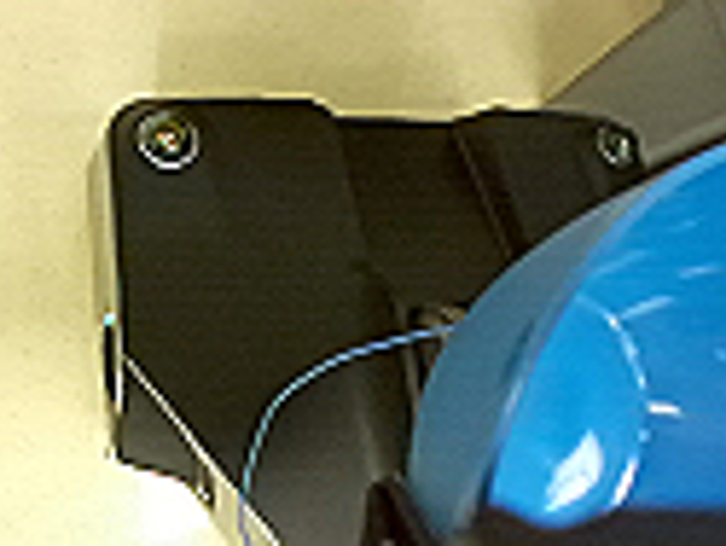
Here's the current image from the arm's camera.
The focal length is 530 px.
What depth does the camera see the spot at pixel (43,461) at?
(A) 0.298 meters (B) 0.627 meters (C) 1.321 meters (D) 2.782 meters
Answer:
B
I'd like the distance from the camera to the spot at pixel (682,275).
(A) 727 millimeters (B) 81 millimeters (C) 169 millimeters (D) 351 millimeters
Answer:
C
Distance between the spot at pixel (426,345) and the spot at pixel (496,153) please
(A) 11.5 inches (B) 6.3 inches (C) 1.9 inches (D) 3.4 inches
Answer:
A
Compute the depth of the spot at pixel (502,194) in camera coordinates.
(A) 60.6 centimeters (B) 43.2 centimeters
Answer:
A
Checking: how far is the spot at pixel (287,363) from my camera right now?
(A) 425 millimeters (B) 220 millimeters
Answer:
A
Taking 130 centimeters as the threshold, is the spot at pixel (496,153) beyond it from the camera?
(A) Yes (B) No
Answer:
B
